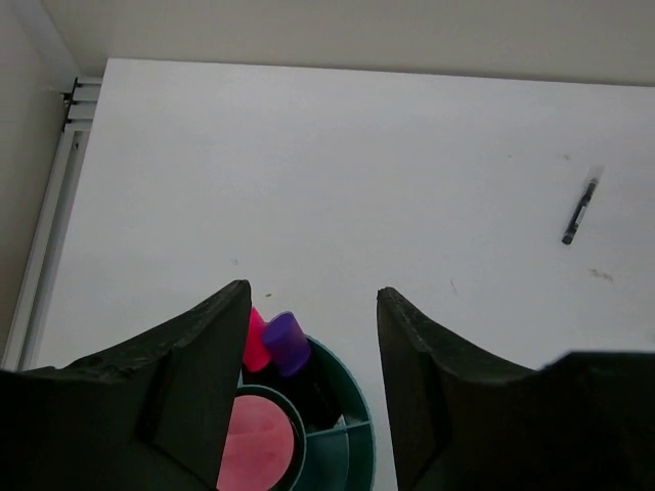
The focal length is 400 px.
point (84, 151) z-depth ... 43.5 centimetres
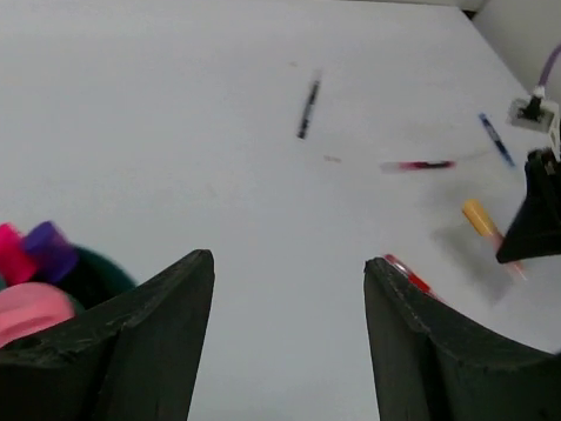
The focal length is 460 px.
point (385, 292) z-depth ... 10.9 centimetres
